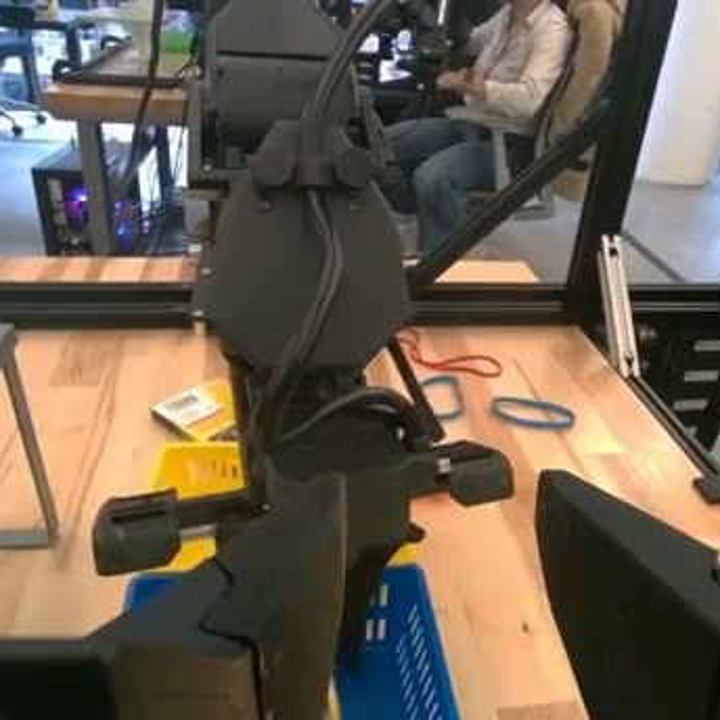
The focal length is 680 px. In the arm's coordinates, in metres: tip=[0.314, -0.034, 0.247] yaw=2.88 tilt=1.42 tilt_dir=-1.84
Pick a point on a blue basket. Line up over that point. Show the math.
Blue basket: at (398, 704)
Where the gripper would land: below the image
Gap right in the image ≈ 0.008 m
Gap up in the image ≈ 0.143 m
Image right, in the arm's axes = (cos(yaw), sin(yaw)) = (cos(2.88), sin(2.88)) = (-0.966, 0.259)
Image up, in the arm's axes = (-sin(yaw), cos(yaw)) = (-0.259, -0.966)
Move = gap right × image right + gap up × image up = 0.008 × (-0.966, 0.259) + 0.143 × (-0.259, -0.966) = (-0.045, -0.136) m
Target = tip + move = (0.314, -0.034) + (-0.045, -0.136) = (0.269, -0.170) m
Length of the move = √((-0.045)² + (-0.136)²) = 0.143 m
Lined up already (within 0.02 m)? 0.143 ≥ 0.02, so no
